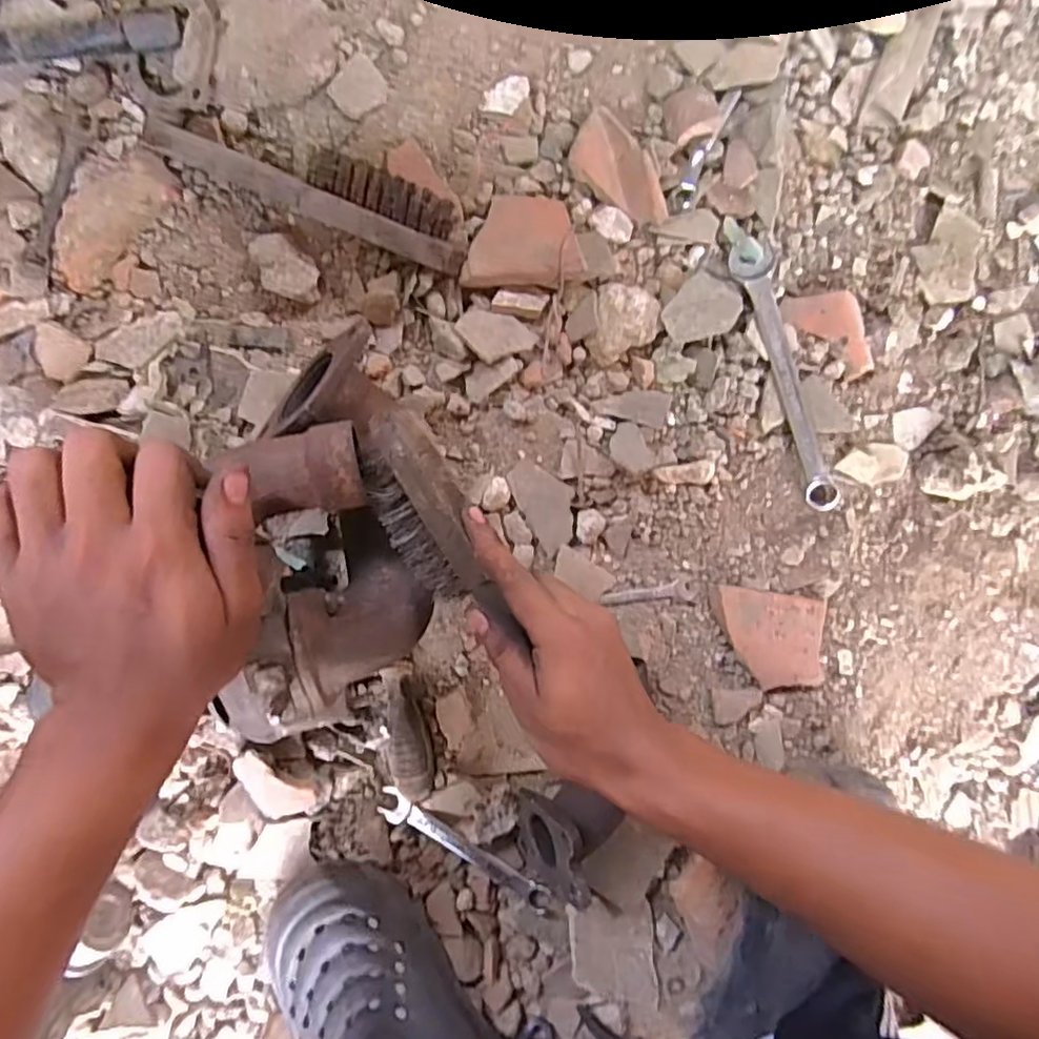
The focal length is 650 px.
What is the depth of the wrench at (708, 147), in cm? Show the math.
Edge pixels: (735, 90), (680, 208)
Actual size parallel to the image plane ≈ 9.9 cm
Size in pixels = √((735 - 680)² + (208 - 90)²) = 130 px
Distance from the camera = focal length · actual size / size in pixels = 650 · 9.9 / 130 = 49.5 cm
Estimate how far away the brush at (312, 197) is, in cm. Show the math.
Edge pixels: (146, 114), (464, 241)
Actual size parallel to the image plane ≈ 24.5 cm
Size in pixels = √((464 - 146)² + (241 - 114)²) = 342 px
Distance from the camera = focal length · actual size / size in pixels = 650 · 24.5 / 342 = 46.6 cm
